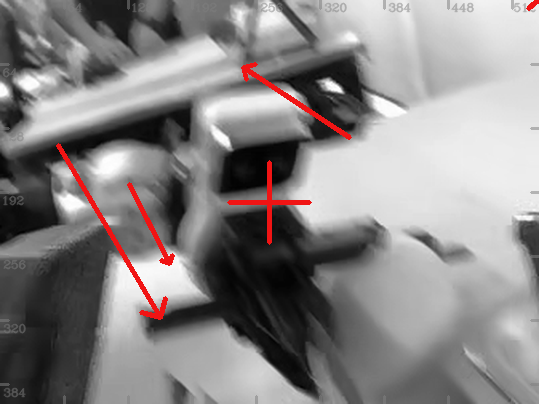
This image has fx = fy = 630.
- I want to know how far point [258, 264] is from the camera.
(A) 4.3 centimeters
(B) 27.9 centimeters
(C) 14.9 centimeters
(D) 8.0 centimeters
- B
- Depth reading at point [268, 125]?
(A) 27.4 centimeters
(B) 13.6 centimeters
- A
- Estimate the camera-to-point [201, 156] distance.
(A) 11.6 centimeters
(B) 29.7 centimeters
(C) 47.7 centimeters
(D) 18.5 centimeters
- B
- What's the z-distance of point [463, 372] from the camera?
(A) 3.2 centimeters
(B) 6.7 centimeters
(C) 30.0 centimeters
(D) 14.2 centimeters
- C
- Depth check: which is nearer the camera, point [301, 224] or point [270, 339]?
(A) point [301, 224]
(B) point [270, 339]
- B
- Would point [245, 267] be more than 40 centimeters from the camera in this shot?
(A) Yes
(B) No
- B
